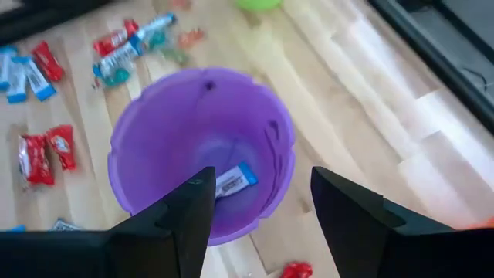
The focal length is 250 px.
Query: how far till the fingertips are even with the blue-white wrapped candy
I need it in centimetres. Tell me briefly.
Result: 19.6 cm in the pointing direction.
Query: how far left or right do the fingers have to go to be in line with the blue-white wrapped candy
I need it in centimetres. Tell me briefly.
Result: Looks like 2.8 cm left.
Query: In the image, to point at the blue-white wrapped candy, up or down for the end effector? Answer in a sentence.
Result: It's down.
